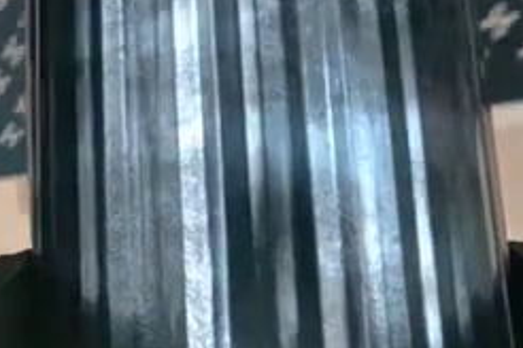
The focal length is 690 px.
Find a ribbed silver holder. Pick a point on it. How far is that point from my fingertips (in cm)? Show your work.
Where the fingertips would meet: pixel (265, 276), depth ≈ 10.9 cm
Ribbed silver holder: pixel (258, 92), depth ≈ 8.4 cm
Ahead = object depth - fingertip depth = 8.4 - 10.9 = -2.5 cm
Right of the fingertips ≈ -0.3 cm
Down from the fingertips ≈ -2.7 cm
Straight-line distance = √(ahead² + right² + down²) = √((-2.5)² + (-0.3)² + (-2.7)²) = 3.7 cm
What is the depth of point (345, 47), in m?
0.085
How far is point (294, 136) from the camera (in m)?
0.083
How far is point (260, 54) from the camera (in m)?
0.085
